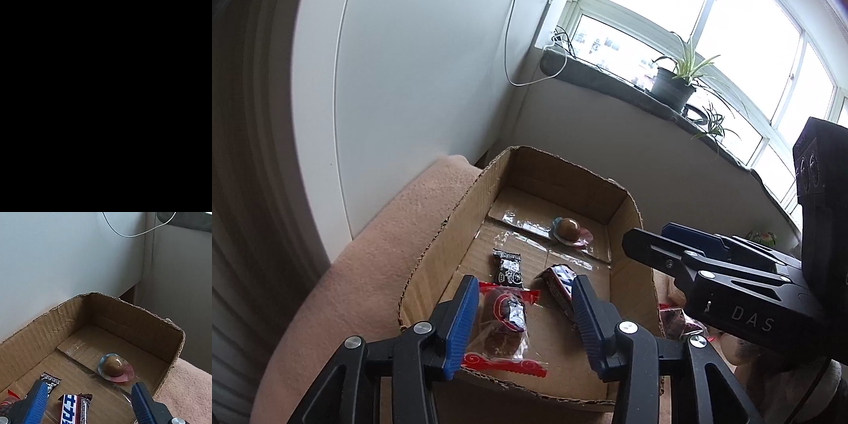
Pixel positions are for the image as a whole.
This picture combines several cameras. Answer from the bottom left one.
Q: I need the width of the round brown candy seen at (115, 368).
A: 3.4 cm.
Q: Tell me the actual length of the round brown candy seen at (115, 368).
A: 4.9 cm.
Q: What's the depth of the round brown candy seen at (115, 368) in this frame?
A: 23.2 cm.
Q: What distance is there between the round brown candy seen at (115, 368) and the cardboard box seen at (38, 340)?
A: 11.1 cm.
